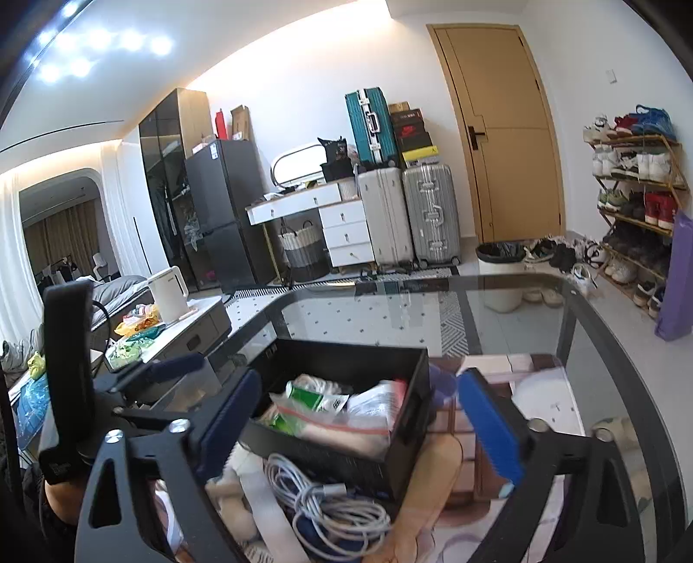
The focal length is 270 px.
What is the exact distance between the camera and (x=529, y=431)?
2.46 inches

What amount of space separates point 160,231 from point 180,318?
225.7 centimetres

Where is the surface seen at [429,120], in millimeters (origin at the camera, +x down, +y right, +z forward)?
(-1518, 594, 1826)

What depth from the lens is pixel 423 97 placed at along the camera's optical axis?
5.671 ft

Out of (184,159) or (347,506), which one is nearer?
(347,506)

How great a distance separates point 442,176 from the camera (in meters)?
1.594

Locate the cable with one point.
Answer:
[329, 502]

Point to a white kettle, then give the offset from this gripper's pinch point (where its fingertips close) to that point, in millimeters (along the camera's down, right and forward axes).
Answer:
(168, 294), offset (-57, -832, 810)

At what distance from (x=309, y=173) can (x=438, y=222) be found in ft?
4.077

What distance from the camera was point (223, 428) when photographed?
72 mm

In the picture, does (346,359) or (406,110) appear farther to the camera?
(406,110)

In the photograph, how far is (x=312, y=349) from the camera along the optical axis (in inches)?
11.09

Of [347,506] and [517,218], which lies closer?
[347,506]

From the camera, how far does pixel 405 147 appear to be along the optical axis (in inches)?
66.61

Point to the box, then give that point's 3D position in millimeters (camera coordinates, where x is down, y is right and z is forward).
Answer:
[346,360], at (62, -13, 268)

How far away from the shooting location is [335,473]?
167mm

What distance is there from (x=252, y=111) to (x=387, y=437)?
2.942m

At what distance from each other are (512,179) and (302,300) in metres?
2.208

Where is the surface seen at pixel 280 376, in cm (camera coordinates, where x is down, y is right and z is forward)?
(9.2, -9.4, 30.0)

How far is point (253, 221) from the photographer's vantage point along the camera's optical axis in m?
2.090
